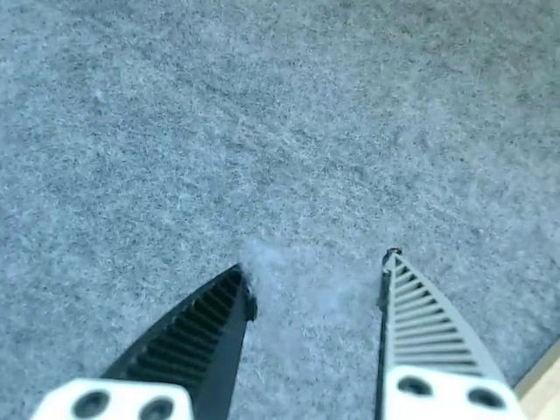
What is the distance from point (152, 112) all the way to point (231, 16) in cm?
6.4

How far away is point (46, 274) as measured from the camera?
0.540 ft

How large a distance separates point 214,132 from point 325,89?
0.059 meters

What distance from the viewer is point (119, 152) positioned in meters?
0.180

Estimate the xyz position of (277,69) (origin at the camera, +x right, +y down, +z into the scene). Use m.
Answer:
(-0.001, -0.069, 0.195)

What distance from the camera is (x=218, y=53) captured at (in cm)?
19.4

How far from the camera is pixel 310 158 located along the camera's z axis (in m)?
0.188

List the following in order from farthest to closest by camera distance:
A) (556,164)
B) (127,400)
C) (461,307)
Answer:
(556,164), (461,307), (127,400)

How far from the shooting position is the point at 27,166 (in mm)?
174

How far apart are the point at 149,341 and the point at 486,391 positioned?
0.223 ft

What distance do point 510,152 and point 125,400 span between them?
0.664ft

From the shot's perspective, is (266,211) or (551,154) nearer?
(266,211)

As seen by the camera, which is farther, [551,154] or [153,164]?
[551,154]

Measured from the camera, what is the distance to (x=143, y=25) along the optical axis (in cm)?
19.4

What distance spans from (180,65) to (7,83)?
79 millimetres

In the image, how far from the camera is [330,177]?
0.186 metres

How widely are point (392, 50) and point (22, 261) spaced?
0.199 metres

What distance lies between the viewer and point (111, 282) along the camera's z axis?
0.167m

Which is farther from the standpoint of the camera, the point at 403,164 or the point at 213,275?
the point at 403,164

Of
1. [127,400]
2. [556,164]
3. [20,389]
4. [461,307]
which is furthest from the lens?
[556,164]

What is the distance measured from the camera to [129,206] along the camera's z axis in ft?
0.573

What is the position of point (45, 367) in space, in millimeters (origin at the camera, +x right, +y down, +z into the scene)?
(-93, 63, 157)

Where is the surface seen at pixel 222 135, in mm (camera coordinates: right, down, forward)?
(-27, -35, 186)
